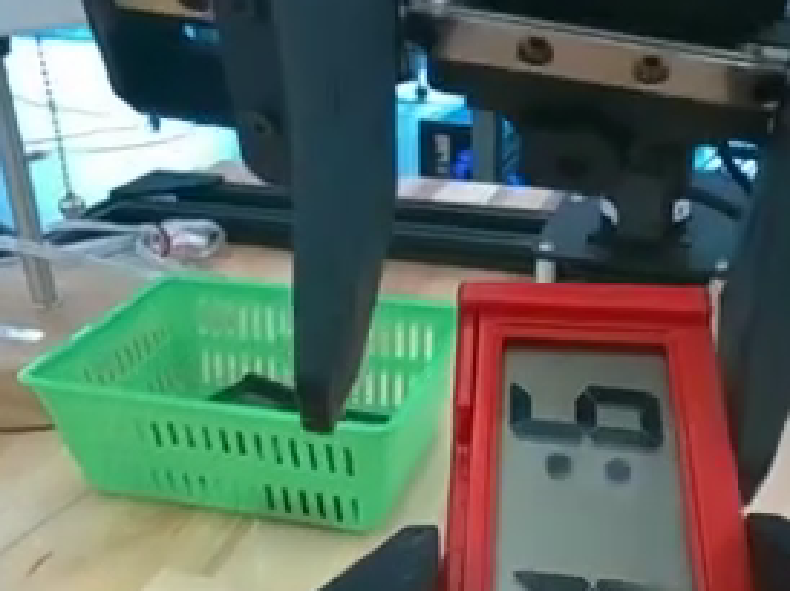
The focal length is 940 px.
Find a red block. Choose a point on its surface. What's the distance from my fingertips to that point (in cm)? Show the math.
Where the fingertips would meet: at (600, 558), depth ≈ 11.0 cm
Red block: at (601, 554), depth ≈ 10.3 cm
Ahead = object depth − fingertip depth = 10.3 − 11.0 = -0.7 cm
Right of the fingertips ≈ 0.0 cm
Down from the fingertips ≈ -0.1 cm
Total distance = √(ahead² + right² + down²) = √((-0.7)² + 0.0² + (-0.1)²) = 0.7 cm
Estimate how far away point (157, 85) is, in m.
0.18
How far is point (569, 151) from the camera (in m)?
0.17
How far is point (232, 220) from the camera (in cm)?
64.3
